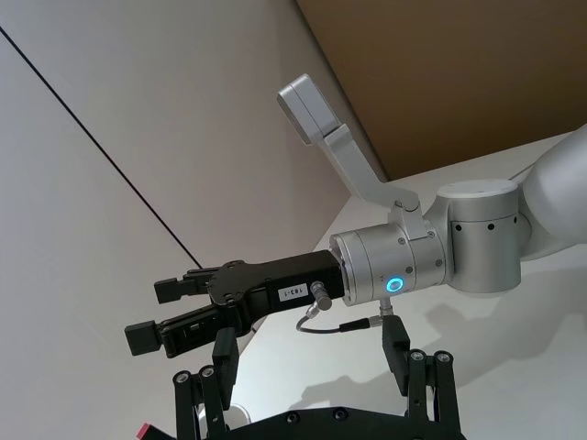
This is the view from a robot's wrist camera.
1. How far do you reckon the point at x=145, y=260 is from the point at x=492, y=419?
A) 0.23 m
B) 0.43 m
B
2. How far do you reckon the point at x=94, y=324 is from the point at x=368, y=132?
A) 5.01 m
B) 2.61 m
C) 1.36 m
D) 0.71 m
D
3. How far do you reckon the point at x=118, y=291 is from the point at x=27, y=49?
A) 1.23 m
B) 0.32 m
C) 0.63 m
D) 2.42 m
B
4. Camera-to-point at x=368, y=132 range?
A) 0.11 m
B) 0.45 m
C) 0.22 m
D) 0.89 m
D
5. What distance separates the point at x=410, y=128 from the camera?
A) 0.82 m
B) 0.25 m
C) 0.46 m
A
